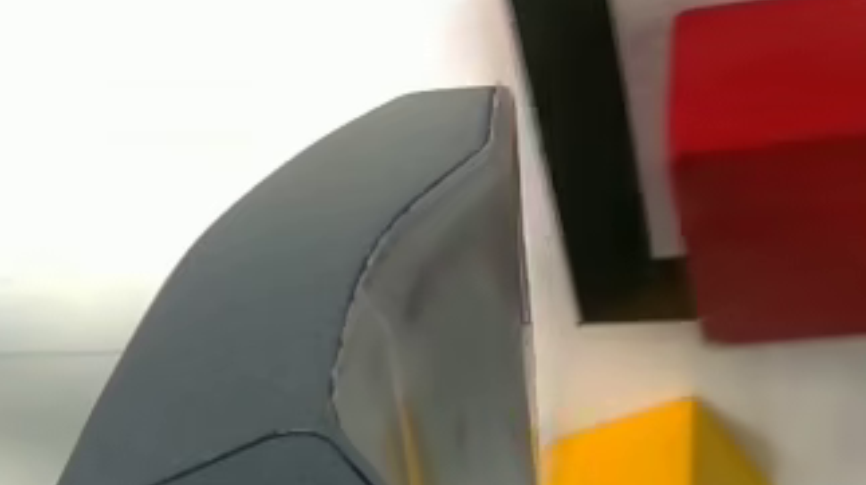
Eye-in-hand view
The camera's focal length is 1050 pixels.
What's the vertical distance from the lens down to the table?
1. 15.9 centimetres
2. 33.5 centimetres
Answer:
1
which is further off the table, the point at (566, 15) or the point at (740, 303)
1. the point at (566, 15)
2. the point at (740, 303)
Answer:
2
